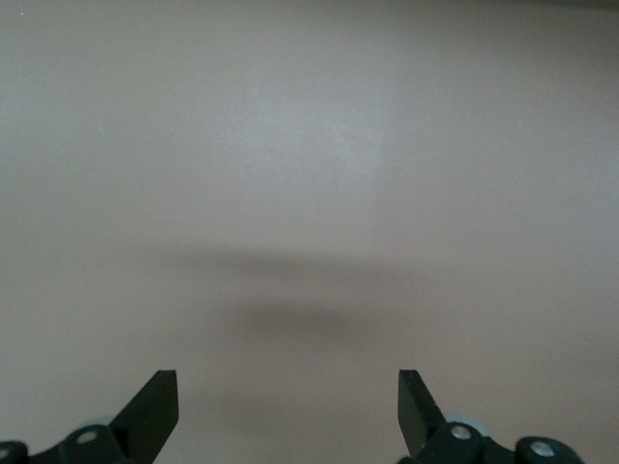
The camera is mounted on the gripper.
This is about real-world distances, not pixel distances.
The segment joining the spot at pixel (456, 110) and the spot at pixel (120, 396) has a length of 630 millimetres.
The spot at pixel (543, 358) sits 554 millimetres from the camera.
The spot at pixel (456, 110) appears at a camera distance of 509 millimetres.
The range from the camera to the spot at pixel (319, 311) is 538 millimetres.
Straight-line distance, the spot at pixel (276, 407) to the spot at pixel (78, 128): 481 millimetres.
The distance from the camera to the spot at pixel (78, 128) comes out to 502 millimetres.
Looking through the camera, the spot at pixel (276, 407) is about 554 millimetres away.
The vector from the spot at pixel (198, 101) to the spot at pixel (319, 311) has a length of 335 millimetres.
